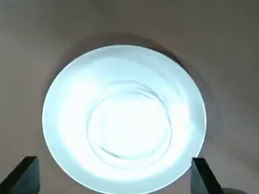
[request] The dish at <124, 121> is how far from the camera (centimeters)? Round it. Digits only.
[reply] 30
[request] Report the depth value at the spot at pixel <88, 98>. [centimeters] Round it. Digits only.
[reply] 30
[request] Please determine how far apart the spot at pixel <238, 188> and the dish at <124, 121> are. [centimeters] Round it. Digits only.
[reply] 17
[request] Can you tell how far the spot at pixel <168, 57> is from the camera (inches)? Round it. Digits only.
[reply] 11
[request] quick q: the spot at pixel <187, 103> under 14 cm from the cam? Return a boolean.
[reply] false
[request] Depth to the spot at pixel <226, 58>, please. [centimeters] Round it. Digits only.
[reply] 28
